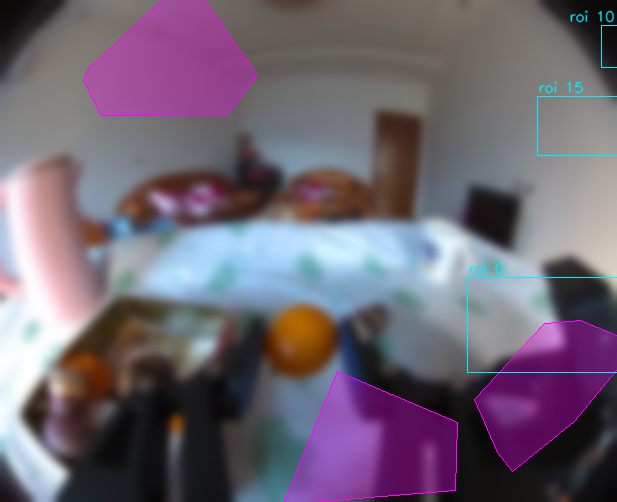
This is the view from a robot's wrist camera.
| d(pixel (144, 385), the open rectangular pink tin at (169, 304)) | 176 mm. |
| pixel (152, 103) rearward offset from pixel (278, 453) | 1862 mm. |
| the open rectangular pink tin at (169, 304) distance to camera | 216 mm. |
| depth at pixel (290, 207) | 2391 mm. |
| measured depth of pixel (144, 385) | 61 mm. |
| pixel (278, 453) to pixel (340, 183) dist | 3872 mm. |
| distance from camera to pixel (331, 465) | 118 mm. |
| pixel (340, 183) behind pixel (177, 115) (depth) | 1180 mm. |
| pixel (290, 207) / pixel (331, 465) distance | 2389 mm. |
